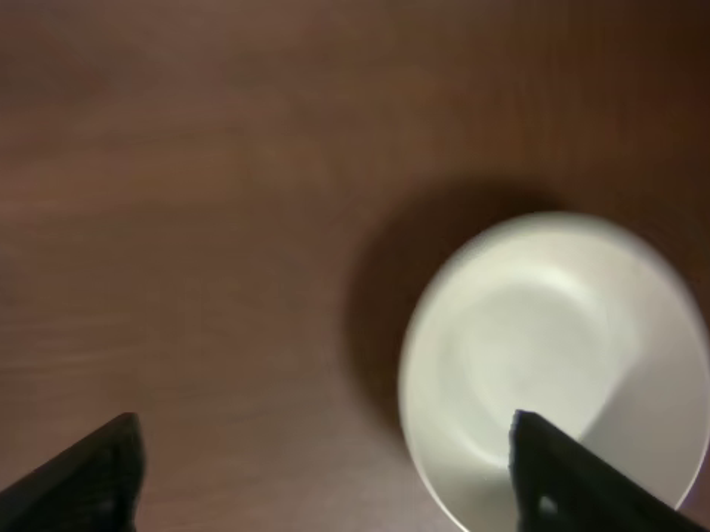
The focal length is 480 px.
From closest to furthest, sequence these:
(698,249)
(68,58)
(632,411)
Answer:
(68,58) < (632,411) < (698,249)

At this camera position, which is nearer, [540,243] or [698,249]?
[540,243]

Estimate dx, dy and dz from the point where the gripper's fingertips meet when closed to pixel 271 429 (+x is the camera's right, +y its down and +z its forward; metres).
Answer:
(-0.045, 0.068, 0.204)

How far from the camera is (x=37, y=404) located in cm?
26.9

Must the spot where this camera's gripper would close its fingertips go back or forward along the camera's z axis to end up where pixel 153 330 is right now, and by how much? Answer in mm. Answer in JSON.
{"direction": "forward", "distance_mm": 193}

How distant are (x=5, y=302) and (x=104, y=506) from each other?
0.25 m

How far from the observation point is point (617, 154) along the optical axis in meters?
0.37

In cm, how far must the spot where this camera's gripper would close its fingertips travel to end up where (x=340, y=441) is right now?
22.7

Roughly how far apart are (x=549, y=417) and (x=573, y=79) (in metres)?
0.25

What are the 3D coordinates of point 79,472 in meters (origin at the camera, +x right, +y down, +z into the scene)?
(-0.043, 0.032, 0.070)

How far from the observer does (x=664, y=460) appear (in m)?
0.32

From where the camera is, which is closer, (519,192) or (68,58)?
(68,58)

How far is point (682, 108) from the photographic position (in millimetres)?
388

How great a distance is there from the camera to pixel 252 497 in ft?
0.96

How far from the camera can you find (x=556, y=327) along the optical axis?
0.35 m

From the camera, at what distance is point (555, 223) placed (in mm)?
311

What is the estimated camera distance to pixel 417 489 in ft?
1.04

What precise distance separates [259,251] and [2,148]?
0.559 ft

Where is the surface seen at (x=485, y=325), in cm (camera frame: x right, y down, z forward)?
(8.8, 4.1, 33.6)

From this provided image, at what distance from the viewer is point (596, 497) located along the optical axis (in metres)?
0.07

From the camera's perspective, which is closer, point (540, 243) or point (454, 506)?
point (454, 506)

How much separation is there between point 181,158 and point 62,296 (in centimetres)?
11.2

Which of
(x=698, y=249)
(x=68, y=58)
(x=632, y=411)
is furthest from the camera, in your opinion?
(x=698, y=249)

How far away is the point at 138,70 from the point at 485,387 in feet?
1.02

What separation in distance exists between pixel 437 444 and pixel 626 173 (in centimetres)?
24.3

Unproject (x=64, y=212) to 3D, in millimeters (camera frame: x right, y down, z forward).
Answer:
(-180, -33, 282)

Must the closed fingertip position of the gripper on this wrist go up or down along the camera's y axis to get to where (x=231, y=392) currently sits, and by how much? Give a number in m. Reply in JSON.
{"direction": "down", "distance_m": 0.045}
